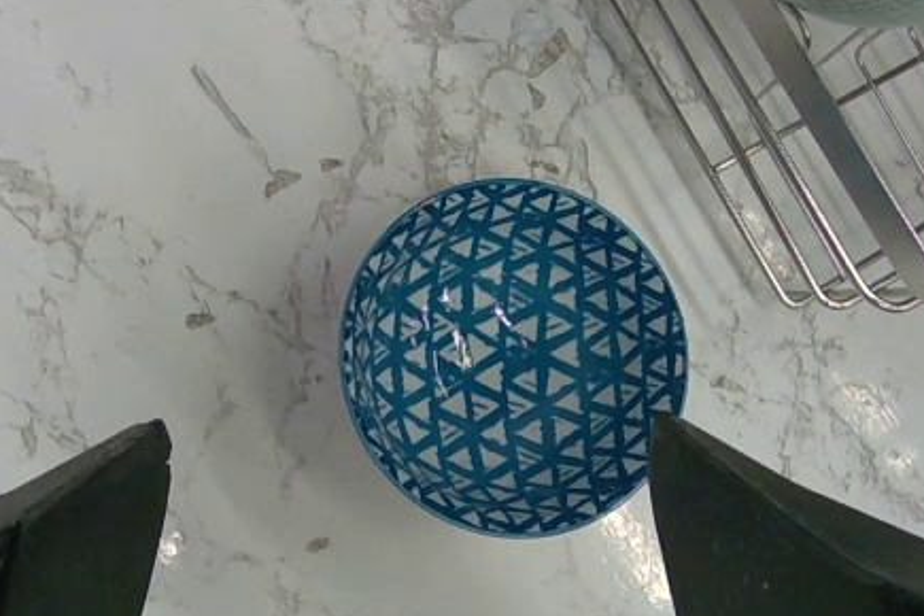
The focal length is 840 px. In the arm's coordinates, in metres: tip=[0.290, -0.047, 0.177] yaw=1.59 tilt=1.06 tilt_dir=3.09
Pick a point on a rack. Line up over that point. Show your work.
Rack: at (920, 200)
Spot straight below the gripper: (354, 465)
Gap right in the image ≈ 0.255 m
Gap up in the image ≈ 0.118 m
Image right, in the arm's axes = (cos(yaw), sin(yaw)) = (cos(1.59), sin(1.59)) = (-0.019, 1.000)
Image up, in the arm's axes = (-sin(yaw), cos(yaw)) = (-1.000, -0.019)
Move = gap right * image right + gap up * image up = 0.255 * (-0.019, 1.000) + 0.118 * (-1.000, -0.019) = (-0.123, 0.253) m
Target = tip + move = (0.290, -0.047) + (-0.123, 0.253) = (0.167, 0.206) m
Length of the move = sqrt((-0.123)^2 + 0.253^2) = 0.281 m
Lined up already (within 0.02 m)? 0.281 >= 0.02, so no
